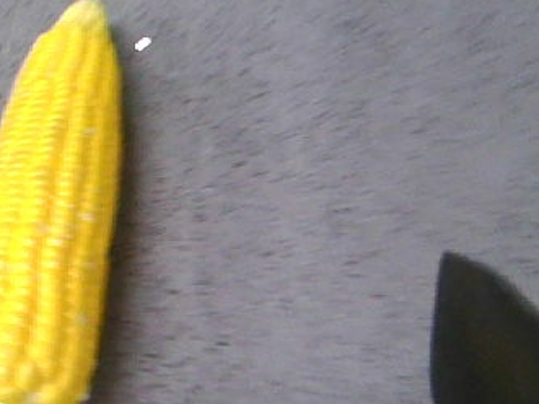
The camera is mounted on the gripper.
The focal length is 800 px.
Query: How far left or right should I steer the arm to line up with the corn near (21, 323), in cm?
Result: Looks like 4.7 centimetres to the left.
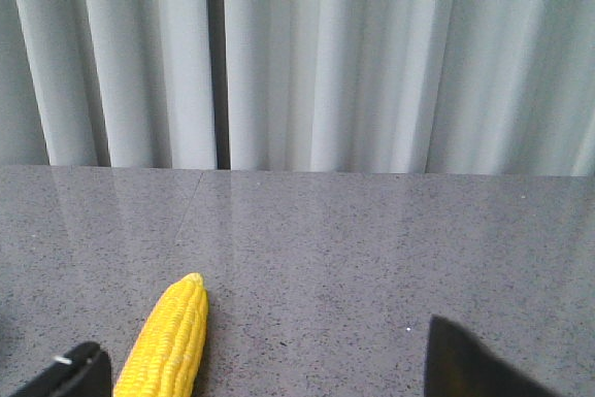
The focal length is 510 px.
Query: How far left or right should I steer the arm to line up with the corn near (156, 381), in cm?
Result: Looks like 6.8 centimetres to the left.
